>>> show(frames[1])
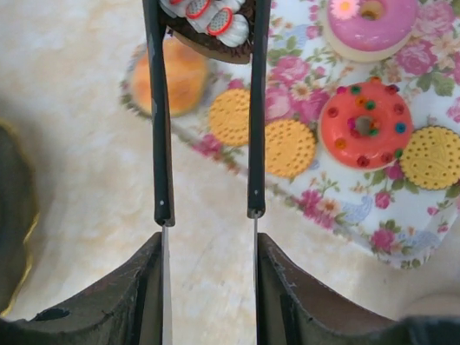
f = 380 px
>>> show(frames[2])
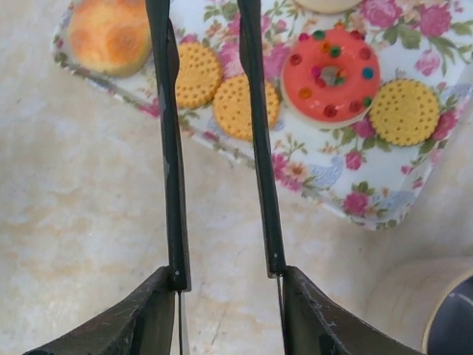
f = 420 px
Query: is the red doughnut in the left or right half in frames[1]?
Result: right
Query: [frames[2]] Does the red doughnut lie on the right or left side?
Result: right
